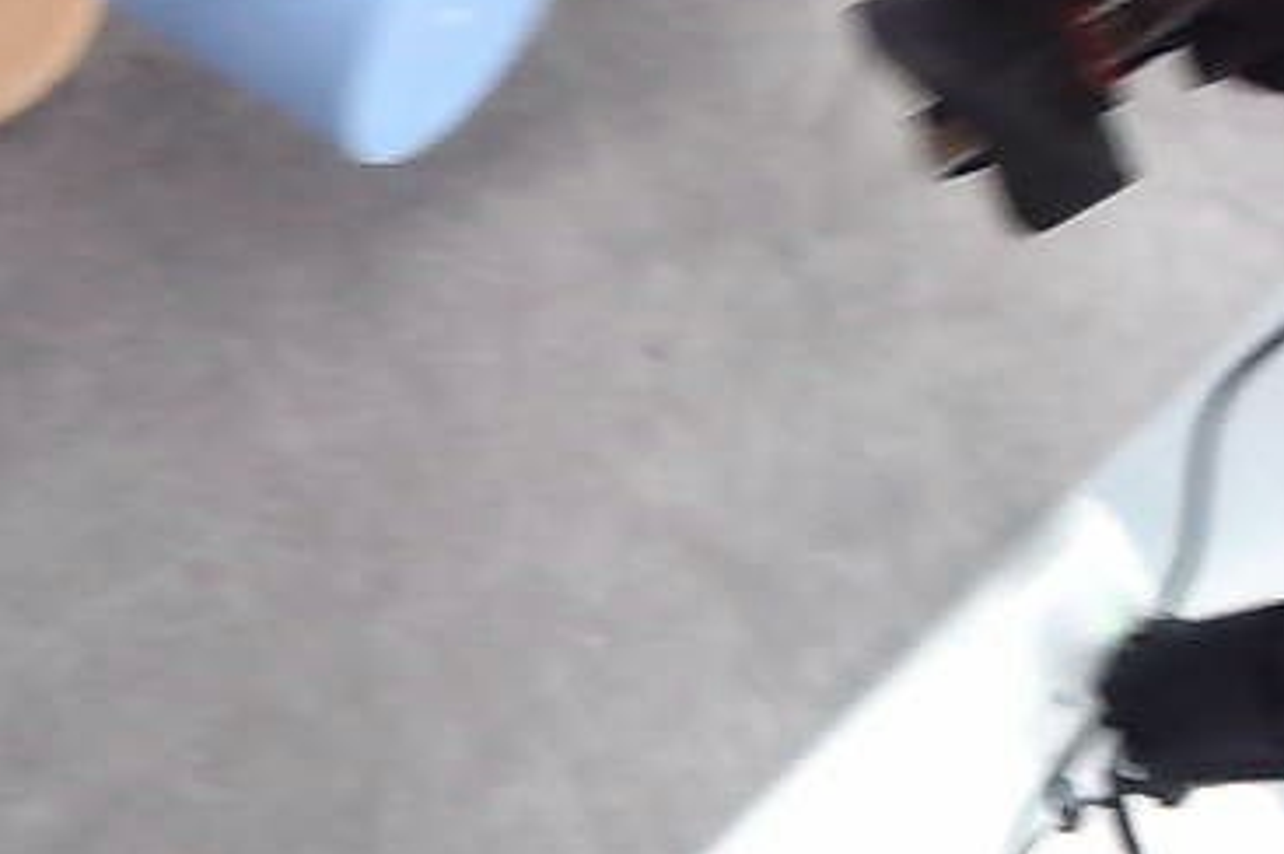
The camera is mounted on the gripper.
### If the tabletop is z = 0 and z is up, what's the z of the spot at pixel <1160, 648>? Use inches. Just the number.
1.1

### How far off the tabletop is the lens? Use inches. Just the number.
13.7

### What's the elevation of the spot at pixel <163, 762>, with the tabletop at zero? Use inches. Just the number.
0.0

